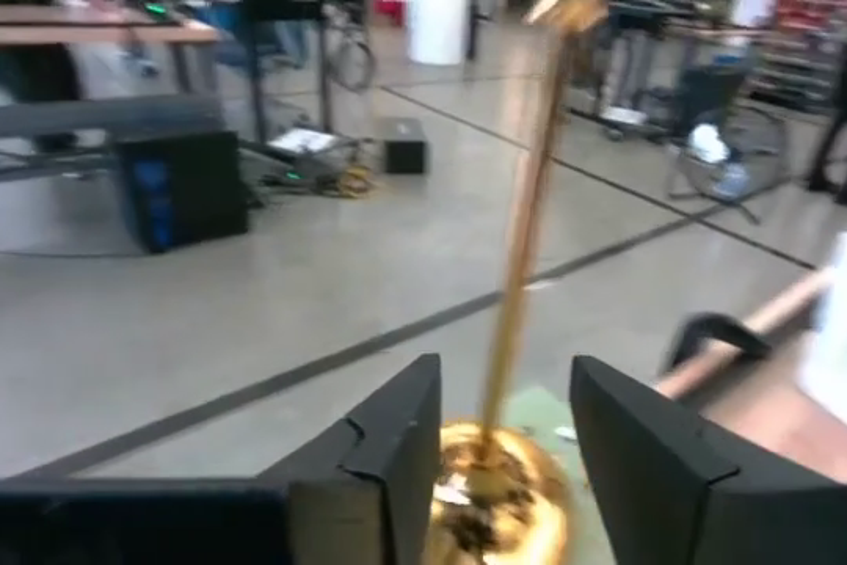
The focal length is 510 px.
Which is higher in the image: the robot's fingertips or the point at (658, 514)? the robot's fingertips
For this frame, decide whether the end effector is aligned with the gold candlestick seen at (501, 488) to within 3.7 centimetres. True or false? false
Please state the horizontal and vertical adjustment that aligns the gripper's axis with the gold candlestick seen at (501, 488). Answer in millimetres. 2 millimetres right; 56 millimetres down
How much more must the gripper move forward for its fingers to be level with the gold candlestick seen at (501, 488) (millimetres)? 29 millimetres
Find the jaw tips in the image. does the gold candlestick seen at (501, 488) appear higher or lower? lower
